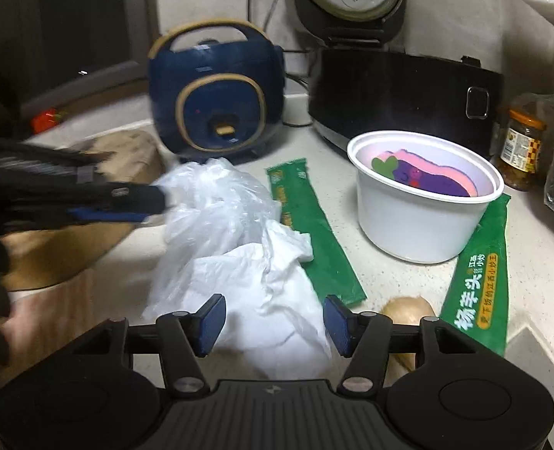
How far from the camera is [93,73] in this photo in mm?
504

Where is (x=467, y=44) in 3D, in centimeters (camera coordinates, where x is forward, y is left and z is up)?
(37.9, -37.1, 35.3)

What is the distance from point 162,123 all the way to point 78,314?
0.944ft

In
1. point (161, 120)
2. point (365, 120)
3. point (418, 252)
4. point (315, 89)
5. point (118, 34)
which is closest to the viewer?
point (418, 252)

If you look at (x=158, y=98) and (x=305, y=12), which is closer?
(x=158, y=98)

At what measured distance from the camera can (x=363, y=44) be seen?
469mm

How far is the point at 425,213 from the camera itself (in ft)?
0.605

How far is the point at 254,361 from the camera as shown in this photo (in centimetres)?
16.4

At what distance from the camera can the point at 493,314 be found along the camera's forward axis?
0.148 m

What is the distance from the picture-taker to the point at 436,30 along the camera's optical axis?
17.31 inches

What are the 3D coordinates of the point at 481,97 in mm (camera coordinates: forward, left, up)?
(254, -247, 155)

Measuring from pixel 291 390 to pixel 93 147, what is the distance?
1.706 ft

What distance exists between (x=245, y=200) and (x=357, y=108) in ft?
0.710

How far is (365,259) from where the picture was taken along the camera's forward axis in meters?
0.237

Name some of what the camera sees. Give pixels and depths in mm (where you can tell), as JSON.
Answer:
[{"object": "flat green snack wrapper", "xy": [315, 236]}, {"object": "pale speckled countertop", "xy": [393, 276], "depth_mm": 218}]

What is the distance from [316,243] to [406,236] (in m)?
0.072

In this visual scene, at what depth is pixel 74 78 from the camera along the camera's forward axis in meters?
0.494

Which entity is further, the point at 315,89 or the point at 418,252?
the point at 315,89
